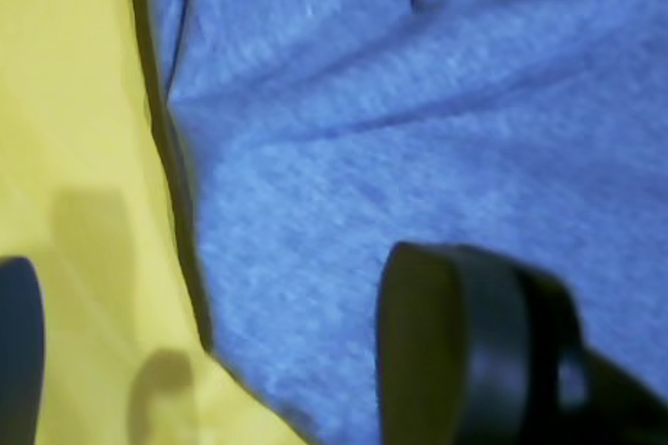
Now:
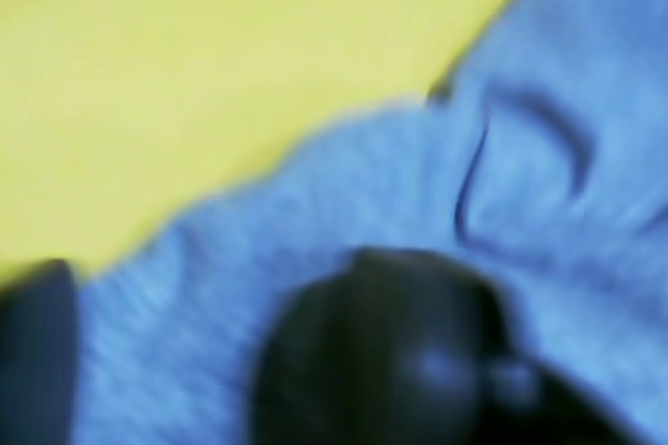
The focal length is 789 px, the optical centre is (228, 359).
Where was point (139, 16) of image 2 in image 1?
out of view
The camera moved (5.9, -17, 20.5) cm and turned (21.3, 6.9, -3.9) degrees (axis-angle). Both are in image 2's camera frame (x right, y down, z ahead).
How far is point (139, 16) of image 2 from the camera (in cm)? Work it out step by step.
Same point in image 1: out of view, so can't triangulate
Depth by eye ≈ 16.3 cm
